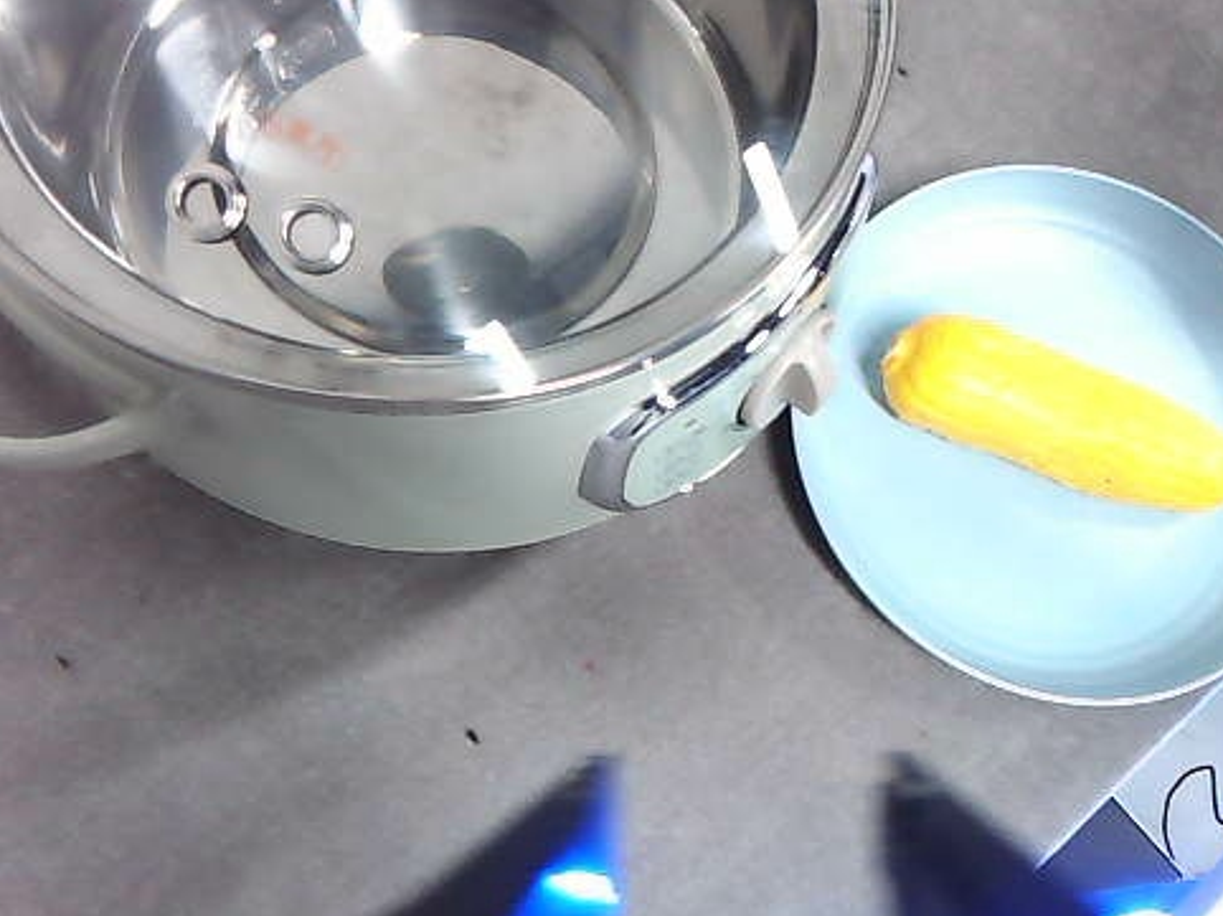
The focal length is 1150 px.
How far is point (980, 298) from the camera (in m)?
0.432
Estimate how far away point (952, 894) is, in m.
0.115
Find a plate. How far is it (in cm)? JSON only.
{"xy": [1059, 595], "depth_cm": 40.9}
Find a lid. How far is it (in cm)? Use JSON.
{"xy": [511, 171], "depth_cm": 38.6}
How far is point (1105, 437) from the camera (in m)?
0.398
